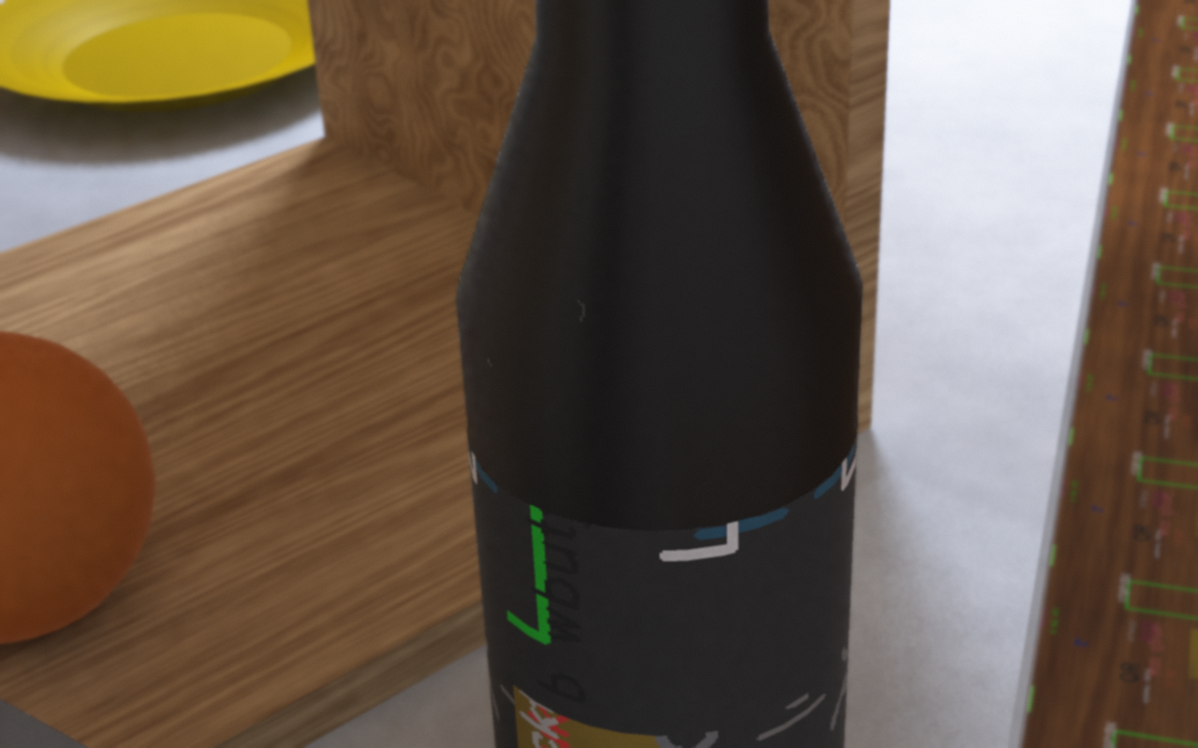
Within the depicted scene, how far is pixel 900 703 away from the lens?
0.399m

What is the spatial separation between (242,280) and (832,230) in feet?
1.030

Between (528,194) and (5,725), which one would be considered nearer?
(528,194)

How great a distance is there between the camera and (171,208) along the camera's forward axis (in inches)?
23.13

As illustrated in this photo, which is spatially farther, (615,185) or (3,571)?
(3,571)

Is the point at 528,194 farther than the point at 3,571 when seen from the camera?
No

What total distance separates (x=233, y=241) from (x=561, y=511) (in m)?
0.324

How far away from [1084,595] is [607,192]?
47.56 inches

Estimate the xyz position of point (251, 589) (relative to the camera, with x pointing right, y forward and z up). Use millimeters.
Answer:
(-78, 420, -49)

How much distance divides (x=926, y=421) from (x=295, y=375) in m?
0.168

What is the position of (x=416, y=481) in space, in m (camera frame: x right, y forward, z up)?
(-0.045, 0.454, -0.026)

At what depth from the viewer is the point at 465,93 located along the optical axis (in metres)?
0.554

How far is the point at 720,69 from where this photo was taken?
0.798 ft

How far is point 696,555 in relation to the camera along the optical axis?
0.868 ft

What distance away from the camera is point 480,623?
1.367 feet

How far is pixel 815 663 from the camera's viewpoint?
0.945ft

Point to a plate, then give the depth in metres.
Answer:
(151, 50), 0.729 metres

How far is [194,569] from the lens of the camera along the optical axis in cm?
42.7
